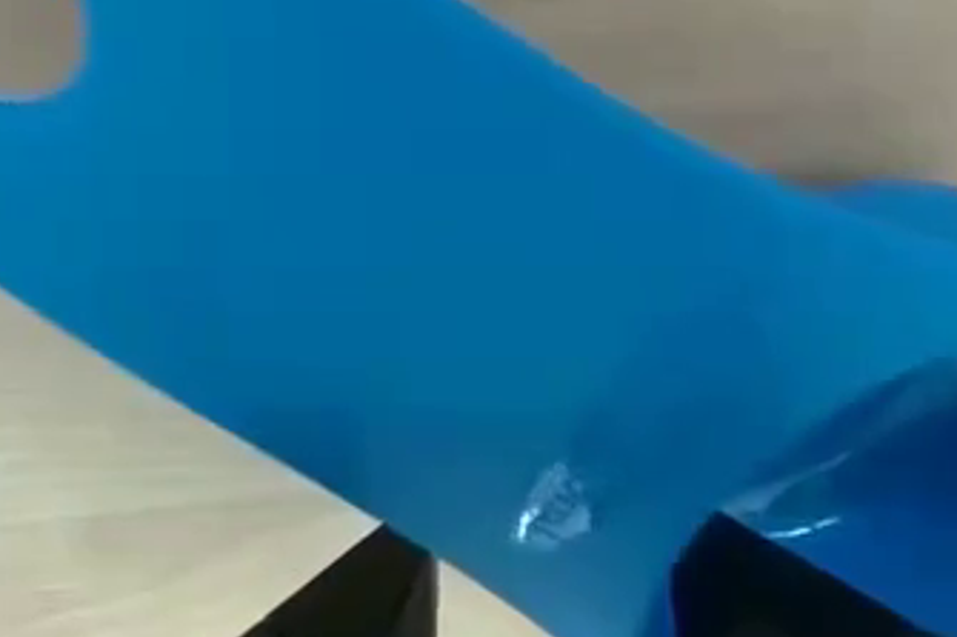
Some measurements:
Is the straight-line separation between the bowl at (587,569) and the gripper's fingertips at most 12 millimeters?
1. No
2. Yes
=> 1
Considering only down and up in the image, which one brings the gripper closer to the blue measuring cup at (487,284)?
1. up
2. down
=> 1
